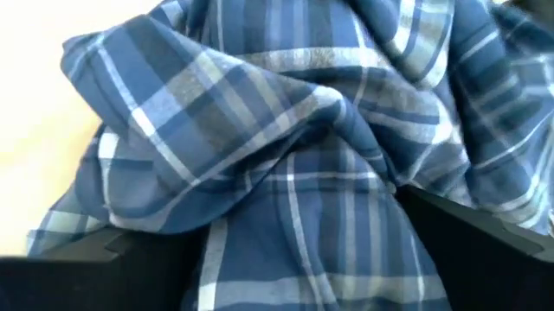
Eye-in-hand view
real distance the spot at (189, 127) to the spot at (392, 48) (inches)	2
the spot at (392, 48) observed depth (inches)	3
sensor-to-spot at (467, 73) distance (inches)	4
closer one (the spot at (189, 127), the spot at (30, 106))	spot at (189, 127)
